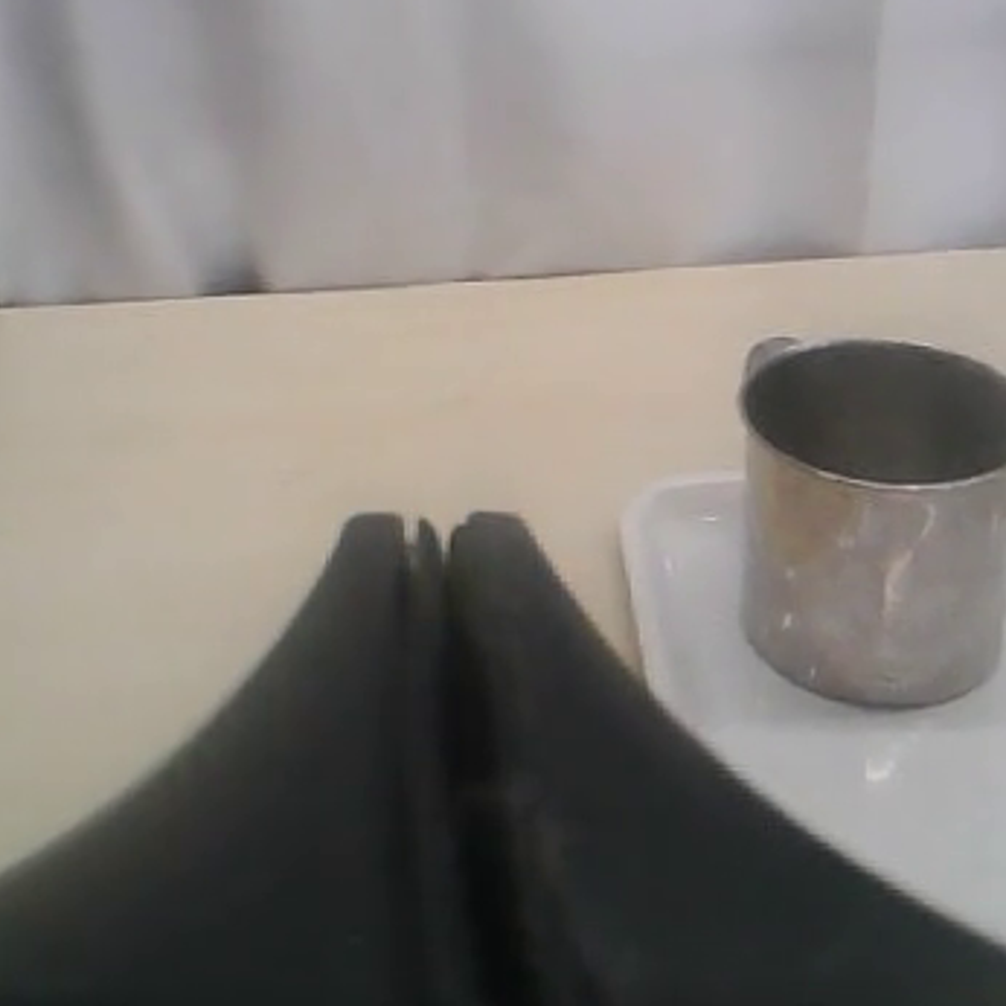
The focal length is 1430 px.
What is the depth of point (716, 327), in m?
0.68
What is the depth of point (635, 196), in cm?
72.5
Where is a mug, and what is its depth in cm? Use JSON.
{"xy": [888, 446], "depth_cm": 47.1}
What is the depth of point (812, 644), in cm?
43.2
